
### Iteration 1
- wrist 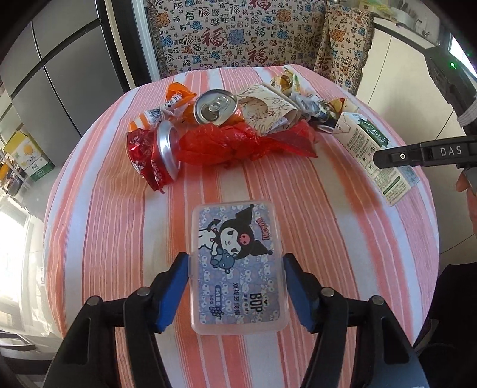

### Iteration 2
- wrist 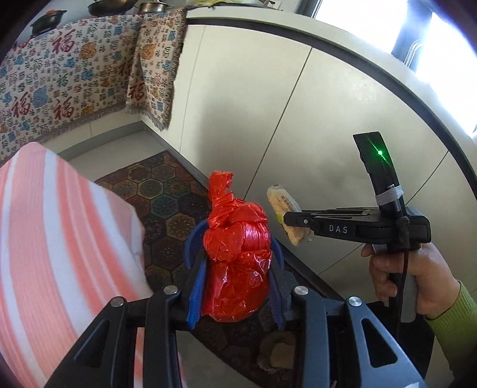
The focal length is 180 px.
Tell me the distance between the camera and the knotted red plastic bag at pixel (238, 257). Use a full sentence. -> Relative to the camera, the knotted red plastic bag at pixel (238, 257) sits at a depth of 11 cm.
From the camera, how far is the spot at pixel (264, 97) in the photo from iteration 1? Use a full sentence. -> From the lens, the spot at pixel (264, 97) in the photo from iteration 1 is about 19 cm away.
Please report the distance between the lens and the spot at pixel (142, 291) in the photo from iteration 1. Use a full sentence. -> The distance between the camera and the spot at pixel (142, 291) in the photo from iteration 1 comes out to 7 cm.
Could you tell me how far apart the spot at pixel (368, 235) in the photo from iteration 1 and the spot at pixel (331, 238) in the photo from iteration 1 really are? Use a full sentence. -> Taking depth into account, the spot at pixel (368, 235) in the photo from iteration 1 and the spot at pixel (331, 238) in the photo from iteration 1 are 5 cm apart.
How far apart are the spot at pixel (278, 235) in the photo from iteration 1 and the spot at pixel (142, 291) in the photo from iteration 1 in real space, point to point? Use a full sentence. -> The spot at pixel (278, 235) in the photo from iteration 1 and the spot at pixel (142, 291) in the photo from iteration 1 sit about 9 cm from each other.
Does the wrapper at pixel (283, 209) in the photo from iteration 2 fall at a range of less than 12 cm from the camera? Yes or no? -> No.
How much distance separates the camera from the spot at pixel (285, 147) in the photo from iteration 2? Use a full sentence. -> The spot at pixel (285, 147) in the photo from iteration 2 appears at a camera distance of 47 cm.
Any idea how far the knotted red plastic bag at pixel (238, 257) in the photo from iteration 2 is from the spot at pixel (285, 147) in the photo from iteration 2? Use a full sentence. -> The distance from the knotted red plastic bag at pixel (238, 257) in the photo from iteration 2 to the spot at pixel (285, 147) in the photo from iteration 2 is 43 cm.
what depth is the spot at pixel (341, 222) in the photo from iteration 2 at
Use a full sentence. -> The spot at pixel (341, 222) in the photo from iteration 2 sits 11 cm from the camera.
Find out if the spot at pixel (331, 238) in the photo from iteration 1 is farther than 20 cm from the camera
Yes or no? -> No.
